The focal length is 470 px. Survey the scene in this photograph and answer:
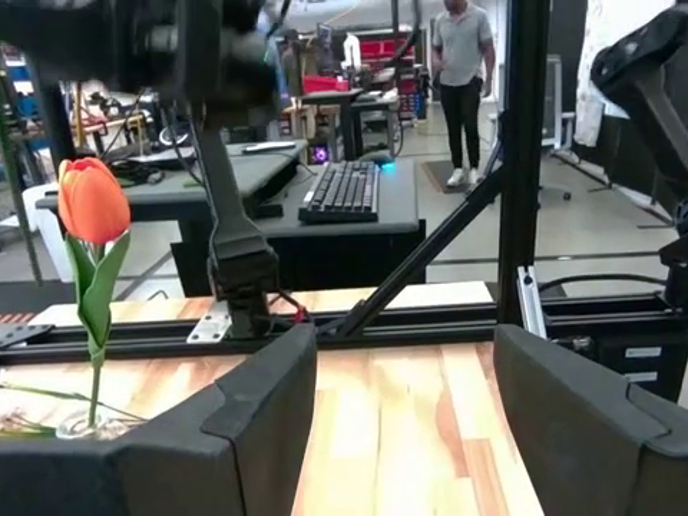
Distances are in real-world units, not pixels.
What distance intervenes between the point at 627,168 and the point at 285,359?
4279mm

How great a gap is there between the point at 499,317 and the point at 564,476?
1.848 ft

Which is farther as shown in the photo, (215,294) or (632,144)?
(632,144)

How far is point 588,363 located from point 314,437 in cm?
44.1

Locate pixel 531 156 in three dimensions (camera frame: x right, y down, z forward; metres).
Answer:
(0.210, -0.114, 0.513)

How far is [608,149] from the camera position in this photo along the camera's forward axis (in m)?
3.836

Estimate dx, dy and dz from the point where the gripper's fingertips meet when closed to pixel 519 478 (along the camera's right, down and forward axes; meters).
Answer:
(0.143, 0.178, 0.298)

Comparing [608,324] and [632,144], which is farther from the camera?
[632,144]

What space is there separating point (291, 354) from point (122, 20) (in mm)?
275

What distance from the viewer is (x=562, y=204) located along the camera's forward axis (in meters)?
3.647

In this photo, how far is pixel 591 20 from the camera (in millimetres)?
3618

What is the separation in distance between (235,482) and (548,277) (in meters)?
2.745

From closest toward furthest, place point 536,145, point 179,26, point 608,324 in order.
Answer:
point 179,26, point 536,145, point 608,324

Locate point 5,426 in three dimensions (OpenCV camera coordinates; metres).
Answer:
(-0.381, 0.190, 0.533)

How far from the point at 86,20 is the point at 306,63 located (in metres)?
3.867

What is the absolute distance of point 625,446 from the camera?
0.194 feet

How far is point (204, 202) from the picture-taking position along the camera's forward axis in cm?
91.6

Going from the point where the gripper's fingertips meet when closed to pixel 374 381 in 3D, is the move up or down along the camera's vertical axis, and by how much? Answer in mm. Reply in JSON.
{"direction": "down", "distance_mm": 129}

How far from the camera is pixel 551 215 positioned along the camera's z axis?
3463 mm

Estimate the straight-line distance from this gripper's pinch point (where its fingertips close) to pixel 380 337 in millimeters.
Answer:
521

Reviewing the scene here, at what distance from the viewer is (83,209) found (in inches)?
9.66

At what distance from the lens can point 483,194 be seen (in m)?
0.540

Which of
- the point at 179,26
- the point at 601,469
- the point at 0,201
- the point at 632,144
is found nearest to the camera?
the point at 601,469

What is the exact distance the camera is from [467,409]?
49.6cm

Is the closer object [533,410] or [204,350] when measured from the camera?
[533,410]

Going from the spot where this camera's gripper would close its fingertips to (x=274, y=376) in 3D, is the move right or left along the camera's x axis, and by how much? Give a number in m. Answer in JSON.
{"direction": "left", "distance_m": 0.027}

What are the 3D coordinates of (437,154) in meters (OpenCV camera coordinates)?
(0.977, -1.079, 4.791)
